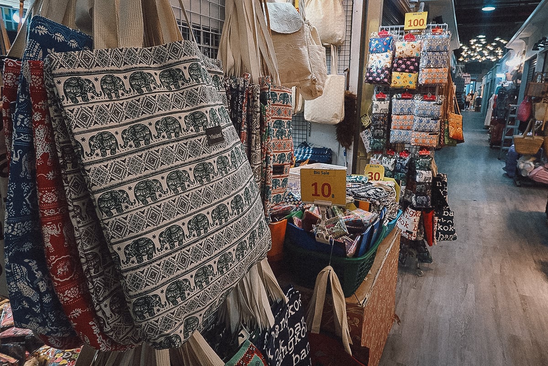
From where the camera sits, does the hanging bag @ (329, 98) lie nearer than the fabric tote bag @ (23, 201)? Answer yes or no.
no
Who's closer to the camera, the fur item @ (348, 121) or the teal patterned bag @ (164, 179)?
The closer one is the teal patterned bag.
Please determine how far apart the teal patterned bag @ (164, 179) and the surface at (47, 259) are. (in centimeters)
They're about 18.3 centimeters apart.
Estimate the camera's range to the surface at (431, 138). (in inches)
Maybe 74.9 inches.
